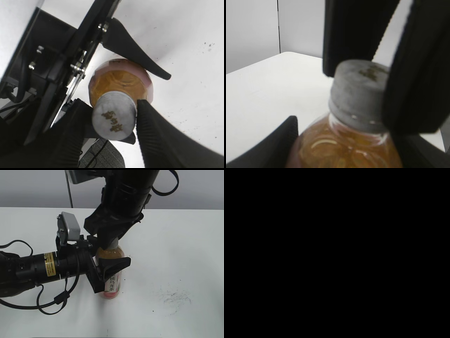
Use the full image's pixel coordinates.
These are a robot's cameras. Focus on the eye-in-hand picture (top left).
What is the distance between the camera and the cap at pixel <114, 115>?
Answer:
11.0 cm.
